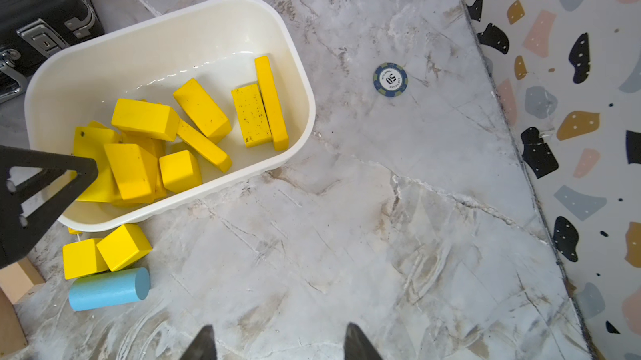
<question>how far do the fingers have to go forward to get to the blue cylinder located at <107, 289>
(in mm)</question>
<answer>117mm</answer>
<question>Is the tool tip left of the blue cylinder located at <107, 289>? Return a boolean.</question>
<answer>false</answer>
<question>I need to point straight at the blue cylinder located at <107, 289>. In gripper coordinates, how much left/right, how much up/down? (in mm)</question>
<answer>left: 160mm, down: 100mm</answer>
